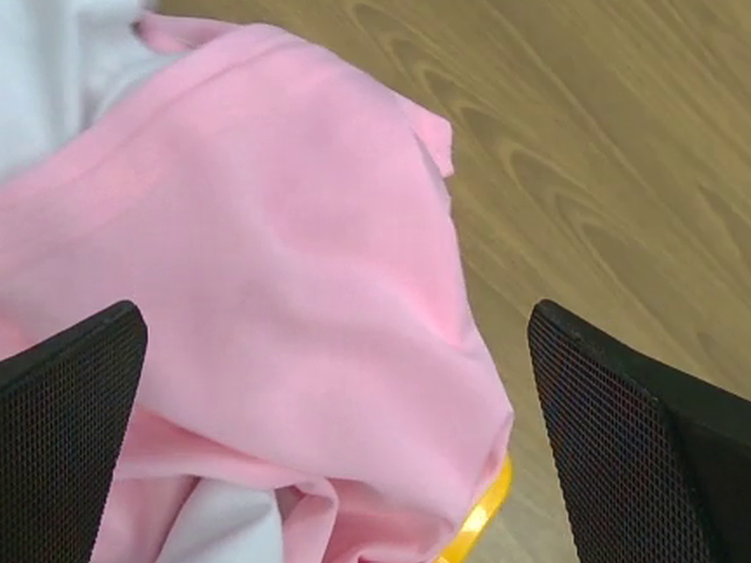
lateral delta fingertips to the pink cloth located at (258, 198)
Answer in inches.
It's 1.0 in left.

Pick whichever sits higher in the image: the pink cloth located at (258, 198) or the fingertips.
In the image, the pink cloth located at (258, 198) appears higher than the fingertips.

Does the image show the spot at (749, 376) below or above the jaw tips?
In the image, the spot at (749, 376) is below the jaw tips.

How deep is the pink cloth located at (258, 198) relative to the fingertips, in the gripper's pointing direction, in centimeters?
6.7 cm along the approach axis.

